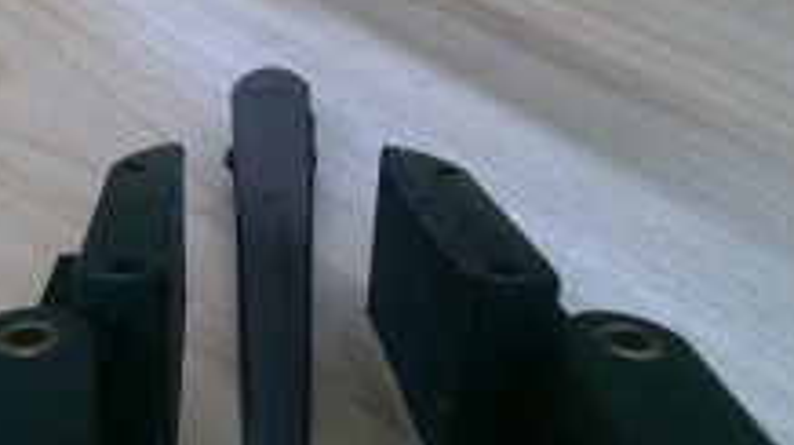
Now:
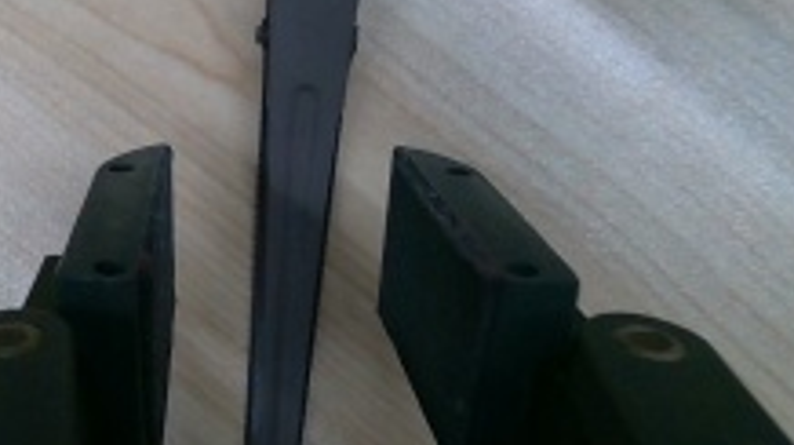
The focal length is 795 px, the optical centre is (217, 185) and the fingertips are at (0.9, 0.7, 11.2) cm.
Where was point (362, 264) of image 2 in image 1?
[349, 369]
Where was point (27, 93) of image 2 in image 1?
[18, 237]
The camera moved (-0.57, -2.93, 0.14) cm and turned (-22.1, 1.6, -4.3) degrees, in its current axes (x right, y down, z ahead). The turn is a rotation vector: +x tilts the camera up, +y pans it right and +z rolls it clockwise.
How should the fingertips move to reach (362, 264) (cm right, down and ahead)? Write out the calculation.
Same point in image 1: (349, 369)
Lens distortion: small
Corrected for the turn = (349, 369) rotated by (22.1, -1.6, 4.3) degrees = (322, 67)
Disparity in y = 67 - 264 = -197 px
Pixels from centre = 67 - 185 = -118 px
Depth = (focal length * move down - pixels from centre * move ahead) / disparity = (795 * (-2.93) - (-118) * 0.14) / (-197) = (-2329.35 - (-16.52)) / (-197) = -2312.83 / (-197) = 11.7 cm
Right of the camera = (x - centre x) * depth / focal length = (362 - 217) * 11.7 / 795 = 2.1 cm
Down from the camera = (y - centre y) * depth / focal length = (264 - 185) * 11.7 / 795 = 1.2 cm
Offset = (right, down, depth) - fingertips = (2.1, 1.2, 11.7) - (0.9, 0.7, 11.2) = (1.2, 0.5, 0.5) cm
Between the fingers? yes
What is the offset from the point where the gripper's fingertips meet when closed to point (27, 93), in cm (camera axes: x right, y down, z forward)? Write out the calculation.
Same point in image 1: (18, 237)
Lens distortion: small
Corrected for the turn = (18, 237) rotated by (22.1, -1.6, 4.3) degrees = (-9, -97)
Disparity in y = -97 - 93 = -190 px
Pixels from centre = -97 - 185 = -282 px
Depth = (focal length * move down - pixels from centre * move ahead) / disparity = (795 * (-2.93) - (-282) * 0.14) / (-190) = (-2329.35 - (-39.48)) / (-190) = -2289.87 / (-190) = 12.1 cm
Right of the camera = (x - centre x) * depth / focal length = (27 - 217) * 12.1 / 795 = -2.9 cm
Down from the camera = (y - centre y) * depth / focal length = (93 - 185) * 12.1 / 795 = -1.4 cm
Offset = (right, down, depth) - fingertips = (-2.9, -1.4, 12.1) - (0.9, 0.7, 11.2) = (-3.8, -2.1, 0.9) cm
Between the fingers? maybe
